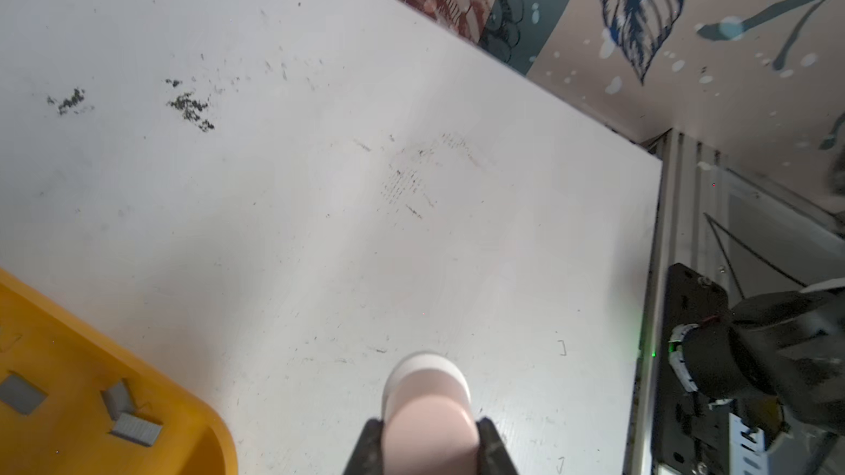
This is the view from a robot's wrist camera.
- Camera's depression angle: 62 deg
